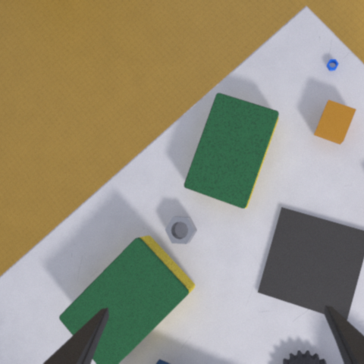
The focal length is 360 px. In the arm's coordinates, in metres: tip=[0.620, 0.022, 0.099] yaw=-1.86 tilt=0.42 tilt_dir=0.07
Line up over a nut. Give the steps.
Nut: pixel (173, 234)
Where the gripper would land: (244, 259)
Offset right in the picture ~ -0.070 m
Offset up in the picture ~ 0.024 m
Picture right, in the arm's axes = (cos(yaw), sin(yaw)) = (cos(-1.86), sin(-1.86)) = (-0.285, -0.958)
Picture up, in the arm's axes = (-sin(yaw), cos(yaw)) = (0.958, -0.285)
Move = offset right * picture right + offset up * picture up = -0.070 * (-0.285, -0.958) + 0.024 * (0.958, -0.285) = (0.043, 0.060) m
Goal = tip + move = (0.620, 0.022) + (0.043, 0.060) = (0.663, 0.082) m
Length of the move = sqrt(0.043**2 + 0.060**2) = 0.074 m
Already lined up (within 0.02 m)? 0.074 >= 0.02, so no
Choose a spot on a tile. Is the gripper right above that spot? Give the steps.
Tile: pixel (314, 262)
Where the gripper would land: (244, 259)
Offset right in the picture ~ 0.065 m
Offset up in the picture ~ -0.001 m
Picture right, in the arm's axes = (cos(yaw), sin(yaw)) = (cos(-1.86), sin(-1.86)) = (-0.285, -0.958)
Picture up, in the arm's axes = (-sin(yaw), cos(yaw)) = (0.958, -0.285)
Move = offset right * picture right + offset up * picture up = 0.065 * (-0.285, -0.958) + (-0.001) * (0.958, -0.285) = (-0.019, -0.062) m
Goal = tip + move = (0.620, 0.022) + (-0.019, -0.062) = (0.601, -0.040) m
Length of the move = sqrt((-0.019)**2 + (-0.062)**2) = 0.065 m
Lined up (within 0.02 m)? 0.065 >= 0.02, so no
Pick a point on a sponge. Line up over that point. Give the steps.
Sponge: pixel (231, 150)
Where the gripper would land: (244, 259)
Offset right in the picture ~ -0.010 m
Offset up in the picture ~ 0.103 m
Picture right, in the arm's axes = (cos(yaw), sin(yaw)) = (cos(-1.86), sin(-1.86)) = (-0.285, -0.958)
Picture up, in the arm's axes = (-sin(yaw), cos(yaw)) = (0.958, -0.285)
Move = offset right * picture right + offset up * picture up = -0.010 * (-0.285, -0.958) + 0.103 * (0.958, -0.285) = (0.102, -0.020) m
Goal = tip + move = (0.620, 0.022) + (0.102, -0.020) = (0.722, 0.002) m
Length of the move = sqrt(0.102**2 + (-0.020)**2) = 0.104 m
Already lined up (within 0.02 m)? 0.104 >= 0.02, so no
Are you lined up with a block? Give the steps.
Block: pixel (335, 122)
Where the gripper would land: (244, 259)
Offset right in the picture ~ 0.085 m
Offset up in the picture ~ 0.128 m
Picture right, in the arm's axes = (cos(yaw), sin(yaw)) = (cos(-1.86), sin(-1.86)) = (-0.285, -0.958)
Picture up, in the arm's axes = (-sin(yaw), cos(yaw)) = (0.958, -0.285)
Move = offset right * picture right + offset up * picture up = 0.085 * (-0.285, -0.958) + 0.128 * (0.958, -0.285) = (0.098, -0.118) m
Goal = tip + move = (0.620, 0.022) + (0.098, -0.118) = (0.718, -0.096) m
Length of the move = sqrt(0.098**2 + (-0.118)**2) = 0.153 m
Lined up (within 0.02 m)? 0.153 >= 0.02, so no
